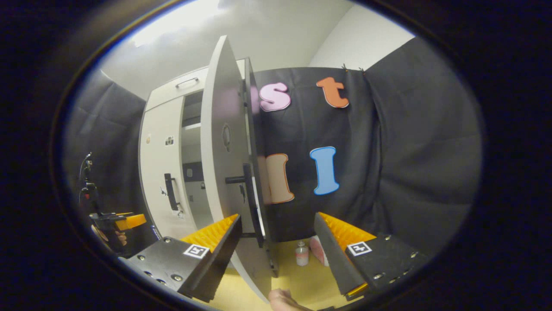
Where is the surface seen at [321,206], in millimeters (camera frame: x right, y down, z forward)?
(278, 338, 796)

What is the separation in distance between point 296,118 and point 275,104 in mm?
165

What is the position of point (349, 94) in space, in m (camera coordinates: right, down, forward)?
(0.513, -0.512, 0.788)

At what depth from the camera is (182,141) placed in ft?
1.931

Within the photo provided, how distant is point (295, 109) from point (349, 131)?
0.379 meters

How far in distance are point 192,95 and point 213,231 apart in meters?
0.584

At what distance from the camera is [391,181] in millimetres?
670

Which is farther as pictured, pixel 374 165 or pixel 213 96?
pixel 374 165

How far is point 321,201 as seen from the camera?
79.5 cm

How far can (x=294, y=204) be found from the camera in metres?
0.790

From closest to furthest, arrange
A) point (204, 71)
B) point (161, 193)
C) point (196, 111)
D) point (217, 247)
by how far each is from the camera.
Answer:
point (217, 247) → point (161, 193) → point (204, 71) → point (196, 111)

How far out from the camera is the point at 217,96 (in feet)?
0.557

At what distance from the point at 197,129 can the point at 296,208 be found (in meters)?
0.715

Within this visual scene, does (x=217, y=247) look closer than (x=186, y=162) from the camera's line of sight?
Yes

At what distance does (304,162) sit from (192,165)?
0.671m

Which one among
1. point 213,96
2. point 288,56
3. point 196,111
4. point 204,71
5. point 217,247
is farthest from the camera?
point 288,56

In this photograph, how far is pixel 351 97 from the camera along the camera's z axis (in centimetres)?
78.4

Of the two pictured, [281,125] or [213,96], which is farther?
[281,125]

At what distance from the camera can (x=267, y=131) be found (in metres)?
0.793

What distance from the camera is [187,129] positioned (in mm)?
407

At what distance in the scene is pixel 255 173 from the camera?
0.394 metres

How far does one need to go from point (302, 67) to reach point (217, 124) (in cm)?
103.0

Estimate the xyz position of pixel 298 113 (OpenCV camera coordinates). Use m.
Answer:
(0.130, -0.310, 0.798)
